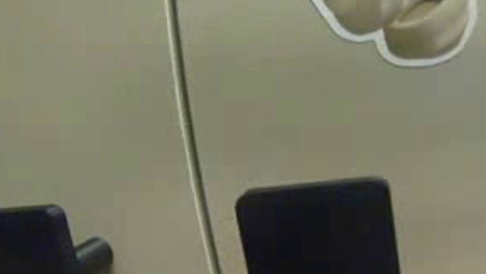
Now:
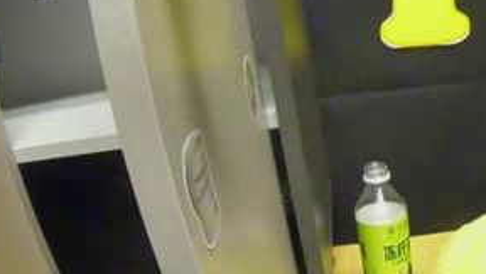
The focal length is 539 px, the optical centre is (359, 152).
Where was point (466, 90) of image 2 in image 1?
out of view
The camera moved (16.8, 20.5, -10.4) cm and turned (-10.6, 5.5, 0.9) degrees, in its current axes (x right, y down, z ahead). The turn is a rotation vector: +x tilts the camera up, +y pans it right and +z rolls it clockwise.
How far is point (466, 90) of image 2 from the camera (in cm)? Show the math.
Same point in image 1: out of view, so can't triangulate
Depth ~ 88.6 cm
